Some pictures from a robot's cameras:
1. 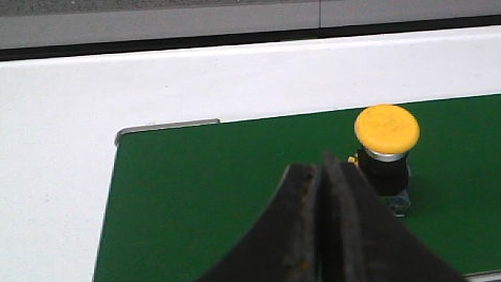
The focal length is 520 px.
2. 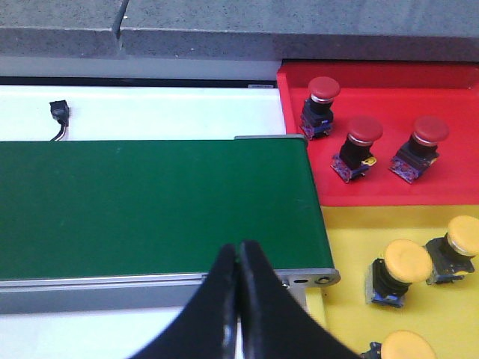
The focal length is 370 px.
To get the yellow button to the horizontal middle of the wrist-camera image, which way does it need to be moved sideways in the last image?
left

